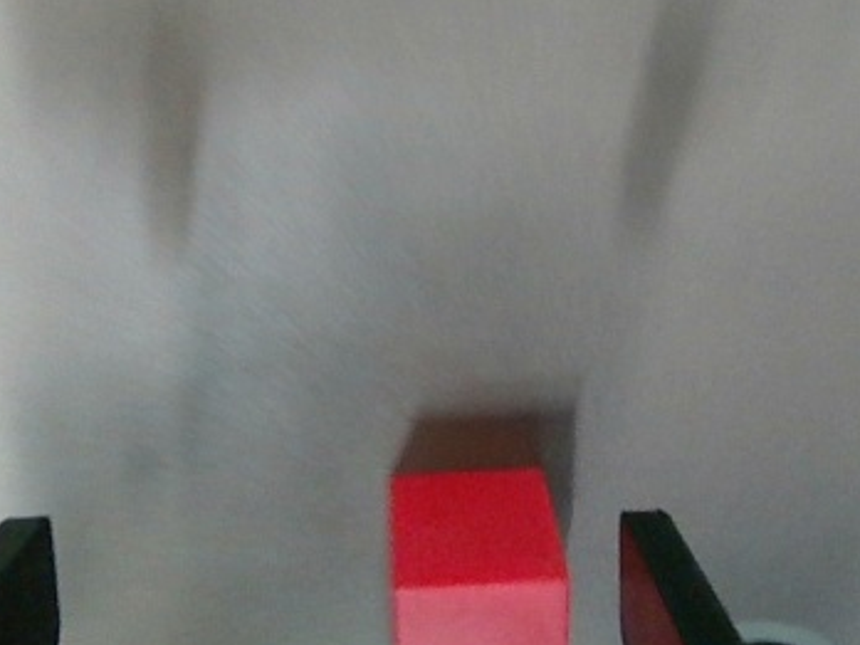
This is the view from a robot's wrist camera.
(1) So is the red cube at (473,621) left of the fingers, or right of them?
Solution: right
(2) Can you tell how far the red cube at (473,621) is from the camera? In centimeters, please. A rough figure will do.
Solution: 17 cm
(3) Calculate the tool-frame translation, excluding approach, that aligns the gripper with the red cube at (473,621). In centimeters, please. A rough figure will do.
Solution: 2 cm right; 2 cm down
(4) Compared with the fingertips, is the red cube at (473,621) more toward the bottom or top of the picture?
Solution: bottom
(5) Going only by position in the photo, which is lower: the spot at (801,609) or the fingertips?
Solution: the spot at (801,609)
